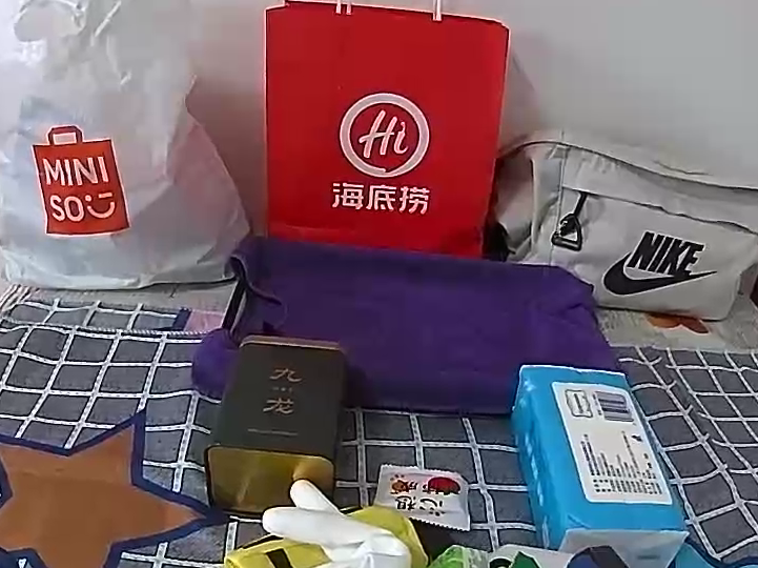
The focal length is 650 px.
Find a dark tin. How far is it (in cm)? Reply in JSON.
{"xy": [280, 420], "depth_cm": 39.6}
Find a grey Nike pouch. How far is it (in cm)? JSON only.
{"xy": [642, 235], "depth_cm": 59.8}
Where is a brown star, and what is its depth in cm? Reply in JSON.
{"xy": [83, 509], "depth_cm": 40.6}
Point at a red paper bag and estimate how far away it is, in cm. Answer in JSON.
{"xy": [385, 130], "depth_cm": 58.2}
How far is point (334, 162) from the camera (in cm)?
60.7
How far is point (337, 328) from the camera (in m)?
0.58
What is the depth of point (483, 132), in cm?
57.4
